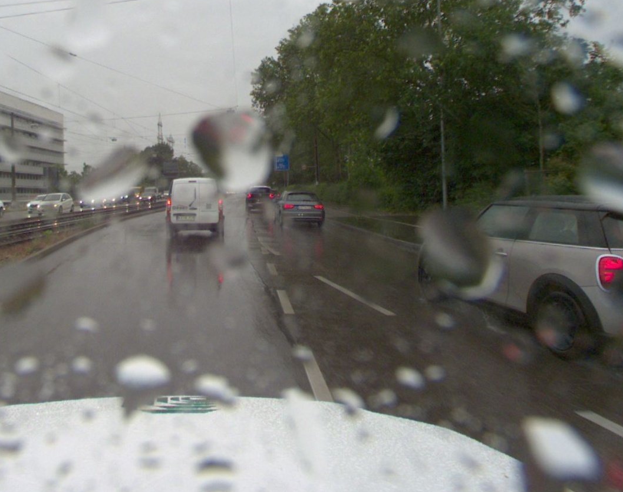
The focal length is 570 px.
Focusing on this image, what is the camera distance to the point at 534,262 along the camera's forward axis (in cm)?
617

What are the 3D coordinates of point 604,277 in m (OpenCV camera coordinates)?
(2.22, 0.20, 5.39)

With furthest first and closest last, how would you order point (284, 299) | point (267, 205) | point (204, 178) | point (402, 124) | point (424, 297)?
point (267, 205) → point (402, 124) → point (204, 178) → point (424, 297) → point (284, 299)

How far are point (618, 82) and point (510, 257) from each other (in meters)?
21.9

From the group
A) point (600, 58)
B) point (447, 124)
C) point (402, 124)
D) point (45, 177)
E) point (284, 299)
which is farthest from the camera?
point (45, 177)

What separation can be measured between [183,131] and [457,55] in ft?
36.4

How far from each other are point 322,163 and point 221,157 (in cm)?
5925

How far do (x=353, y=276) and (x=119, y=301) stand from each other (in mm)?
4342

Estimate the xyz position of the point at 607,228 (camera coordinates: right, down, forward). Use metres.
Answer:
(2.37, -0.19, 5.63)

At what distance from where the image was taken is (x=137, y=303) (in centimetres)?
731

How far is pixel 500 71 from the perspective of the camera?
21398mm

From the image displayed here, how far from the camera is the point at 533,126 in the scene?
24.6 meters

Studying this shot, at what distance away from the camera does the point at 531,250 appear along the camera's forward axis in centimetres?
628

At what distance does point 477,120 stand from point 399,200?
348 inches

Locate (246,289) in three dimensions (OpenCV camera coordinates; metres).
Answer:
(-1.02, 0.63, 8.68)

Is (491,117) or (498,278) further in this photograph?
(491,117)

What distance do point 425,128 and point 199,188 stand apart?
1482 cm

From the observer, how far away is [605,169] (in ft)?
60.7

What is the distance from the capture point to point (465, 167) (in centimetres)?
2522

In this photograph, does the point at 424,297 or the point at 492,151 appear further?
the point at 492,151

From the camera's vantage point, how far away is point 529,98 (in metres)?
22.9

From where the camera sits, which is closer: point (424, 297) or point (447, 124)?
point (424, 297)

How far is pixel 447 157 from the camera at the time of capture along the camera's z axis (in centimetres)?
2464
